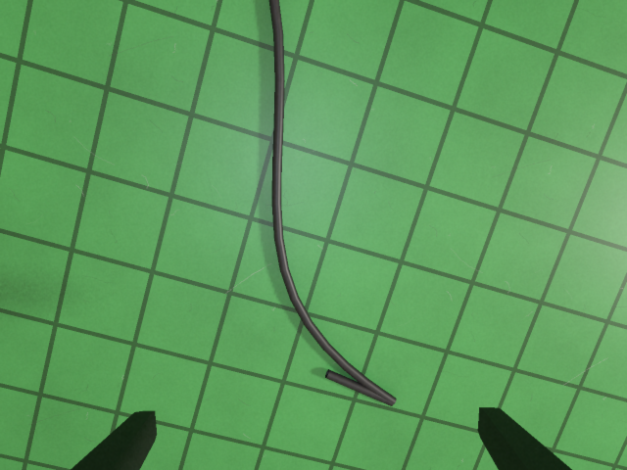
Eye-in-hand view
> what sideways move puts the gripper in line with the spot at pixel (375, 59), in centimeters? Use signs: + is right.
2.4
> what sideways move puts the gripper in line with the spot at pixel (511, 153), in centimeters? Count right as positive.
8.2
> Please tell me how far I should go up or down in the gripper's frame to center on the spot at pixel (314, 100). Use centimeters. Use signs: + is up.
9.2
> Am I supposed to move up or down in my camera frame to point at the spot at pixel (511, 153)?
up
